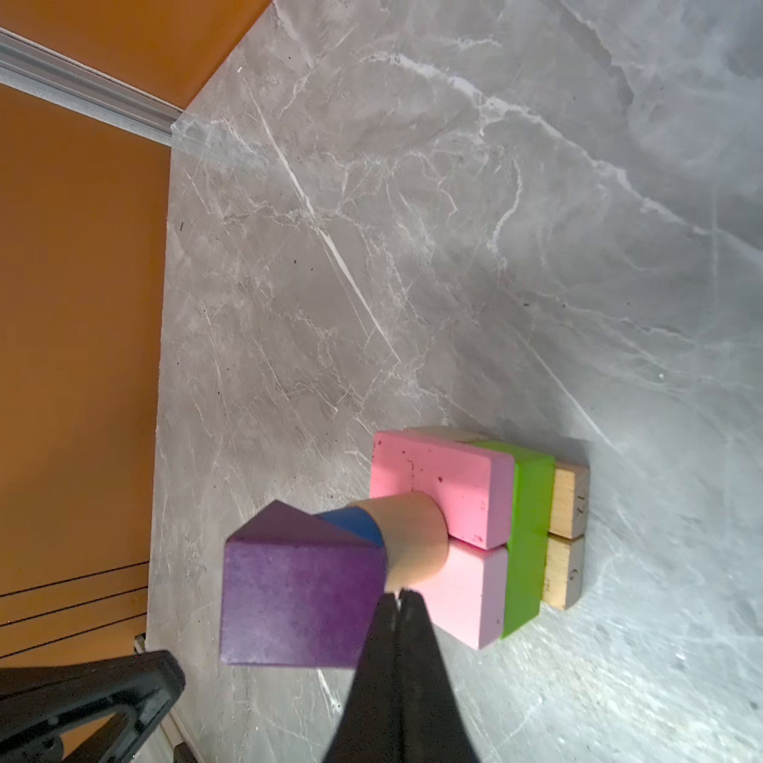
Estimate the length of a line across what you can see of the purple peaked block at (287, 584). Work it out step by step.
True span ≈ 4.0 cm
Edges: (223, 581), (382, 589)
Span in pixels = √((382 - 223)² + (589 - 581)²) = 159 px
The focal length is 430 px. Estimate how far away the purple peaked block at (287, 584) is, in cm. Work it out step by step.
Depth = focal length × true span / span in pixels = 430 × 4.0 / 159 = 10.8 cm
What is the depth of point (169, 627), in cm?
53.3
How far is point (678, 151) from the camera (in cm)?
15.8
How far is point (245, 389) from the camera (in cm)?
40.7
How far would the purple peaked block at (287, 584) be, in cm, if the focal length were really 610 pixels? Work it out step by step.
Depth = focal length × true span / span in pixels = 610 × 4.0 / 159 = 15.3 cm
